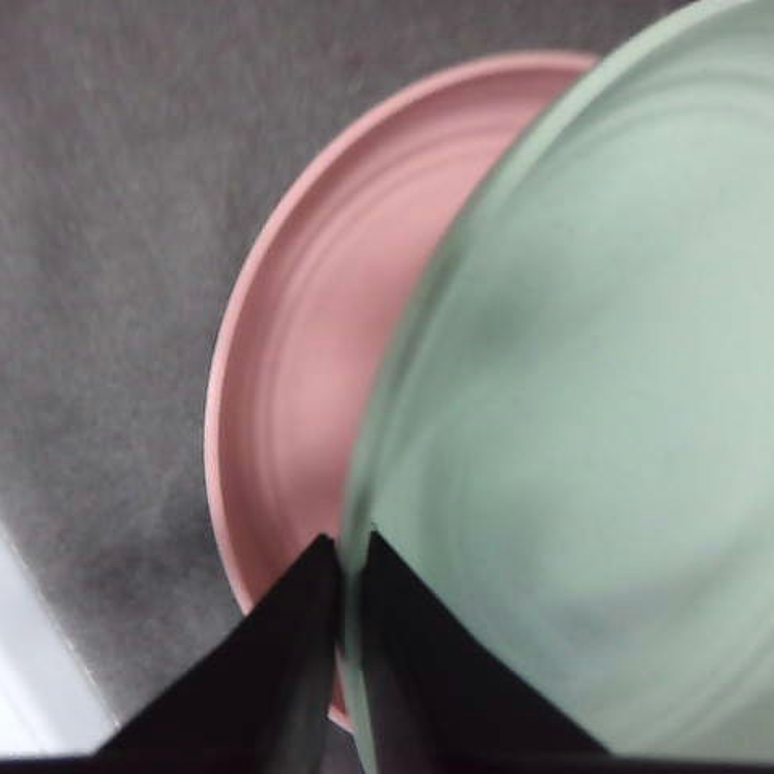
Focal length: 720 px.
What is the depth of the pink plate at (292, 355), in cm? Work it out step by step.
Physical size ≈ 15.5 cm
Edges: (215, 534), (473, 61)
Apparent size = √((473 - 215)² + (534 - 61)²) = 539 px
Depth = focal length · physical size / apparent size = 720 · 15.5 / 539 = 20.7 cm
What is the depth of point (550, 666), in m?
0.16
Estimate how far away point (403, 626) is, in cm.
8.9
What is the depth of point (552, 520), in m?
0.15
